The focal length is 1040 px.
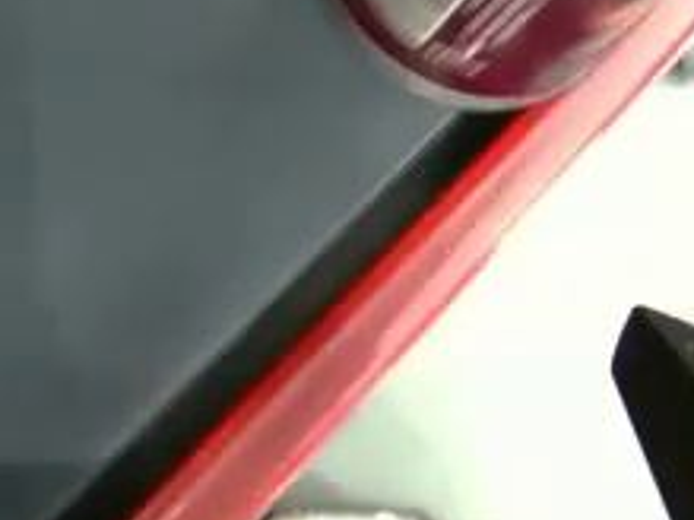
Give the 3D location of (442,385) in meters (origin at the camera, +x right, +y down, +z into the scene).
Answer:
(0.106, 0.148, 1.237)

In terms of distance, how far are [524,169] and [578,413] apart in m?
1.10

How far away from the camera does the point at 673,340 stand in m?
0.13

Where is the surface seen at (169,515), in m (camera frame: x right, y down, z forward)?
(-0.030, 0.044, 0.173)

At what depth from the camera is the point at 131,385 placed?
174 millimetres

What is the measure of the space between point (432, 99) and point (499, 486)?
3.288 ft

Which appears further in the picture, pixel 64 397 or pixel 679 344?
pixel 64 397

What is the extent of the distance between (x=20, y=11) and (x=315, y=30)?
57mm

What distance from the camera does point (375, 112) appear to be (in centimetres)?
21.1

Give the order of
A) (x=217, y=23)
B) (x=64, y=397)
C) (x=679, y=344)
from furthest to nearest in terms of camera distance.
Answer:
(x=217, y=23)
(x=64, y=397)
(x=679, y=344)

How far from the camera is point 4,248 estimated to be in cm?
17.4

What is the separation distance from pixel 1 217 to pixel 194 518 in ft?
0.21

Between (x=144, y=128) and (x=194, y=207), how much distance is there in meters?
0.02

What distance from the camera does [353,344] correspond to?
20.1cm

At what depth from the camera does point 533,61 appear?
0.21 meters

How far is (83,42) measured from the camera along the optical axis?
0.636ft

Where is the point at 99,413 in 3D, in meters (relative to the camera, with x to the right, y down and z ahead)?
(-0.041, 0.026, 0.170)

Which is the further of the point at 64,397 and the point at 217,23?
the point at 217,23

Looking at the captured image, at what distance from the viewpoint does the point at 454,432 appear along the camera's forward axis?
1194 mm

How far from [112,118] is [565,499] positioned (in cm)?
108.9

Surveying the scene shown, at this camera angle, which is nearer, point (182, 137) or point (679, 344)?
point (679, 344)

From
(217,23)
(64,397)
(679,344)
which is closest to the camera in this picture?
(679,344)

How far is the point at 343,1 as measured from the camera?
214 mm
